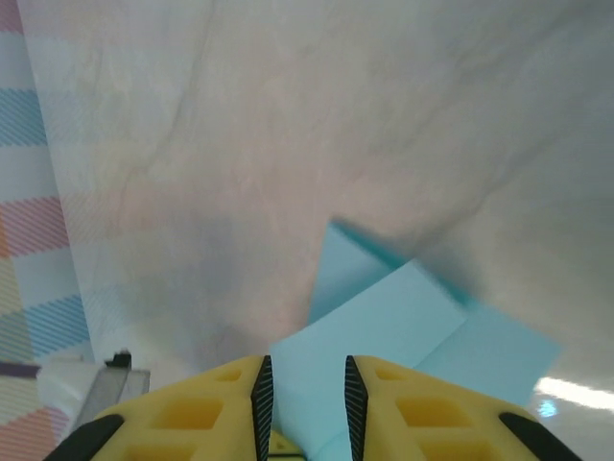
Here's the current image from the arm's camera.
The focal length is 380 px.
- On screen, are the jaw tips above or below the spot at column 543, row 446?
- The jaw tips appear above the spot at column 543, row 446 in the photo.
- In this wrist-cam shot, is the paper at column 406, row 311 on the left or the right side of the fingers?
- right
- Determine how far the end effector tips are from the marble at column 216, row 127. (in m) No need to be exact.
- My estimate: 0.17 m.
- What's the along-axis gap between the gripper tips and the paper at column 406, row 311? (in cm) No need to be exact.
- That'd be 5 cm.
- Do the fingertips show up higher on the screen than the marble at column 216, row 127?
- No.
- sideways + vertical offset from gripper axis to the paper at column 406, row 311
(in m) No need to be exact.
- It's 0.04 m to the right and 0.02 m down.
